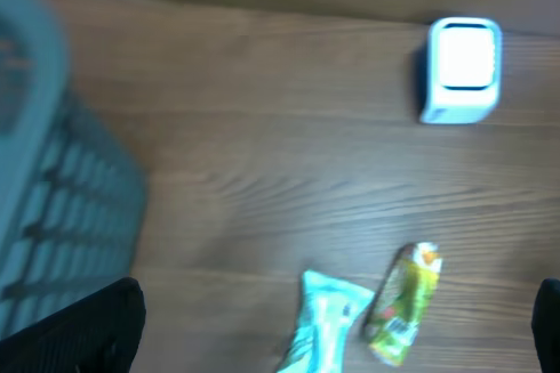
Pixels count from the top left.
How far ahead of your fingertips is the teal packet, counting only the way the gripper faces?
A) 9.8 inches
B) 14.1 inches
A)
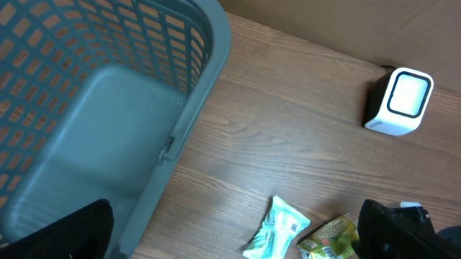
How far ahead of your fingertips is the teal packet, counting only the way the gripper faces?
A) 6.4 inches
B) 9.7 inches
B)
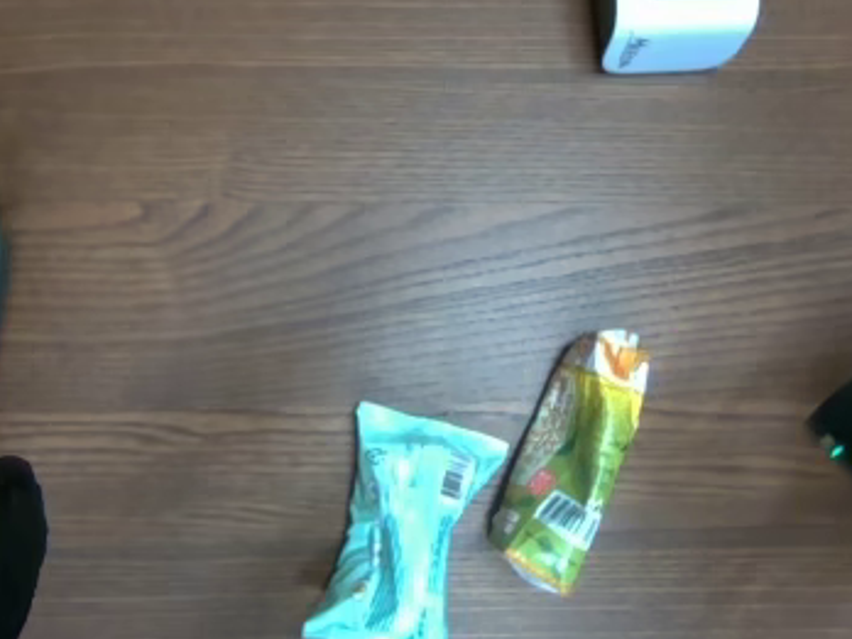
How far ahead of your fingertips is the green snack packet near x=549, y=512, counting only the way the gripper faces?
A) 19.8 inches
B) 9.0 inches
B)
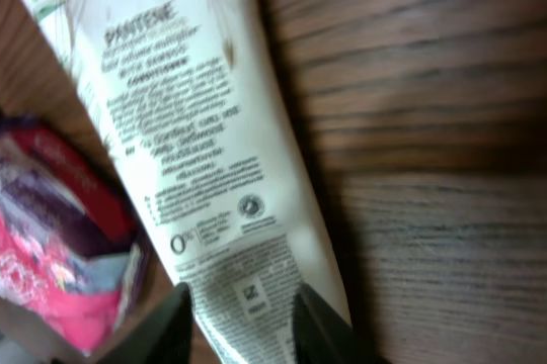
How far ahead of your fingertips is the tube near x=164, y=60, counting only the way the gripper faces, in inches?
1.0 inches
